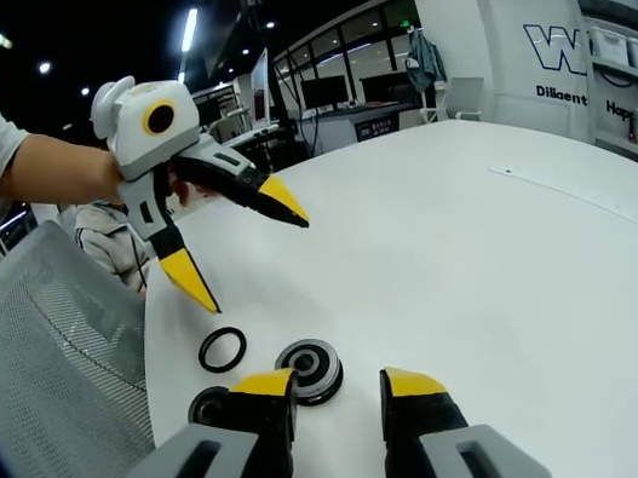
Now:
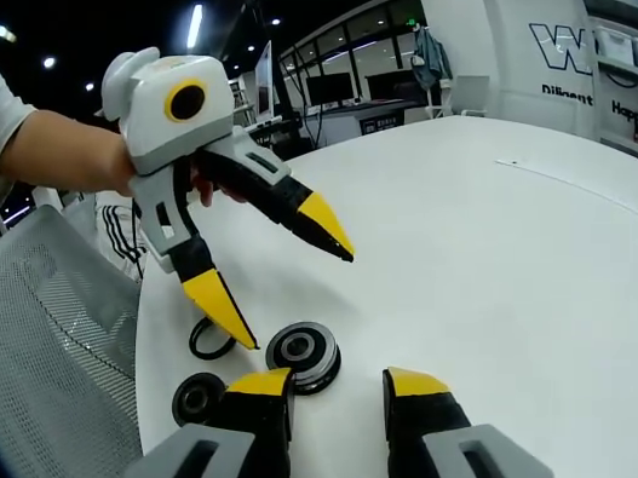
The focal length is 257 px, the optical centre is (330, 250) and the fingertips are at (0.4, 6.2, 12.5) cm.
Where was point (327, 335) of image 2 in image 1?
[330, 351]
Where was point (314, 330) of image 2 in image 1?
[318, 347]
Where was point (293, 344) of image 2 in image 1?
[300, 360]
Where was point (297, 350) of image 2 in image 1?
[303, 366]
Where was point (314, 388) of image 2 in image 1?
[319, 399]
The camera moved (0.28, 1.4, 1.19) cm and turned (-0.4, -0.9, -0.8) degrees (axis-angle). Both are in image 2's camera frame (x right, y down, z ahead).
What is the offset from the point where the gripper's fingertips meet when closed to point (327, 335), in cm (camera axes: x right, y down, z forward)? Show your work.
Match in image 1: (330, 351)
Lens distortion: too large to triangulate
Depth by eye ≈ 14.1 cm
Right of the camera ≈ -0.2 cm
Down from the camera ≈ 4.9 cm
Offset = (right, down, depth) - fingertips = (-0.2, 4.9, 14.1) - (0.4, 6.2, 12.5) = (-0.6, -1.3, 1.6) cm
Would closing now pinch that exact spot? no
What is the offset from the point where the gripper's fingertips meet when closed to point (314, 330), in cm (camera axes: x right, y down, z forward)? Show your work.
Match in image 1: (318, 347)
Lens distortion: too large to triangulate
Depth by eye ≈ 14.5 cm
Right of the camera ≈ -1.0 cm
Down from the camera ≈ 4.7 cm
Offset = (right, down, depth) - fingertips = (-1.0, 4.7, 14.5) - (0.4, 6.2, 12.5) = (-1.4, -1.5, 2.0) cm
Would closing now pinch that exact spot? no
